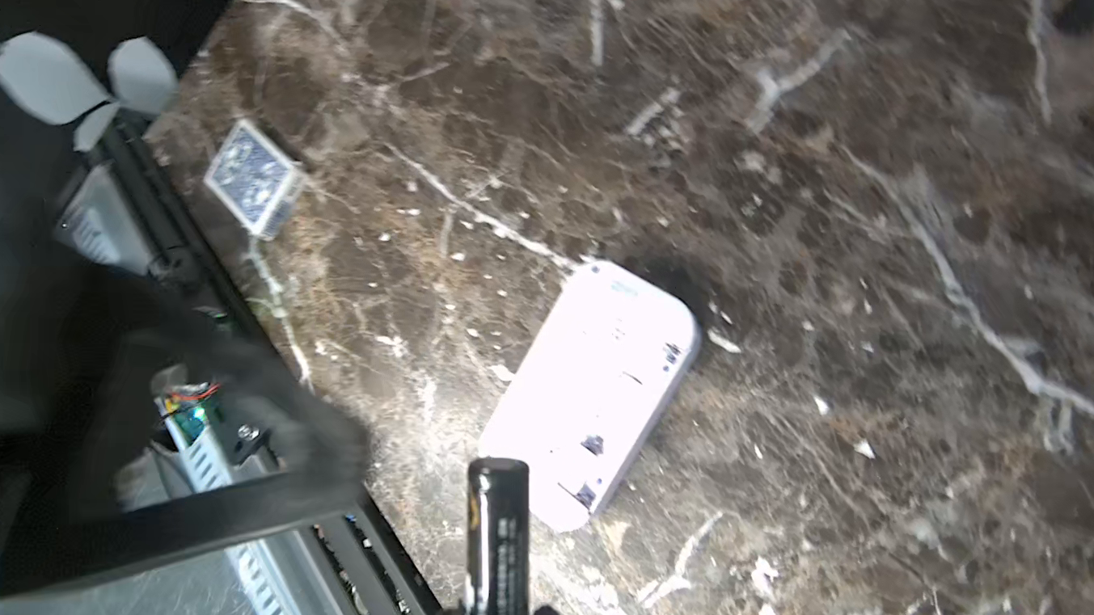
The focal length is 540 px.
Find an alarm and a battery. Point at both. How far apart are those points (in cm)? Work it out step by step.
Alarm: at (593, 389), depth ≈ 30.2 cm
Battery: at (496, 548), depth ≈ 8.5 cm
Offset across the image ≈ 5.7 cm
Depth offset = 30.2 - 8.5 = 21.7 cm
Distance = √(offset across the image² + depth offset²) = √(5.7² + 21.7²) = 22.4 cm
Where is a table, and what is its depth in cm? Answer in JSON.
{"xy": [812, 121], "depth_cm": 31.6}
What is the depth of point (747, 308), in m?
0.318
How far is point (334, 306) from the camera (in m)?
0.444
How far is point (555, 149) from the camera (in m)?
0.381
